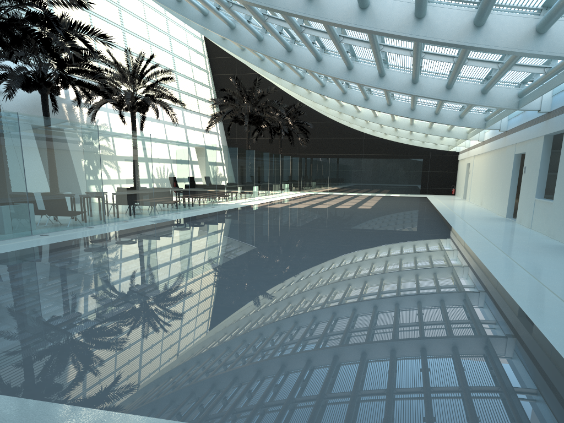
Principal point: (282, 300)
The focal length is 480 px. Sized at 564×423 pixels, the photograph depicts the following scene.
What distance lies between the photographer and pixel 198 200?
773 inches

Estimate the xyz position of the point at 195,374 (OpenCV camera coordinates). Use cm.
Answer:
(-67, 57, 375)

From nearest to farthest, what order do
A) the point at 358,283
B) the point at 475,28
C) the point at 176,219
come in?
the point at 358,283
the point at 475,28
the point at 176,219

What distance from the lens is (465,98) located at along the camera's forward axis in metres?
13.5

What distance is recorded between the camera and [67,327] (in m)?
4.81

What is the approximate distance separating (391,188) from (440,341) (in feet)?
113

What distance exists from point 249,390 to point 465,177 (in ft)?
104

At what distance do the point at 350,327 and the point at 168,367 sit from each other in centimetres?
197

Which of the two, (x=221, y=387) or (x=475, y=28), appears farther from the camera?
(x=475, y=28)

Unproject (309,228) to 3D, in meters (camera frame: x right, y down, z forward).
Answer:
(0.80, -2.09, 13.80)

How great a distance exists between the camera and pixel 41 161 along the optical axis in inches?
436

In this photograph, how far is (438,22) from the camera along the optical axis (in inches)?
313

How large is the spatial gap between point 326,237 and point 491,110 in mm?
11420

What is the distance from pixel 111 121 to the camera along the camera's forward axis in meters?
24.8

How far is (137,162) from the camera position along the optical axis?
49.2ft

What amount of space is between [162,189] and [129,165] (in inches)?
85.1

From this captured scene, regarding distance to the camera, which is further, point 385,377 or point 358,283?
point 358,283

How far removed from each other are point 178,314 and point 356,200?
80.4 ft

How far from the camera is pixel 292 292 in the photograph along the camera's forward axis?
637 cm

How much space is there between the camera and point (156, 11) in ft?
103

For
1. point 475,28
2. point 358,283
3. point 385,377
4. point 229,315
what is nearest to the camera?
point 385,377

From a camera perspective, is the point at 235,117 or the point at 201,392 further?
the point at 235,117

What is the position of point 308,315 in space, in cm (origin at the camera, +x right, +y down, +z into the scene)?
(29, 16, 535)
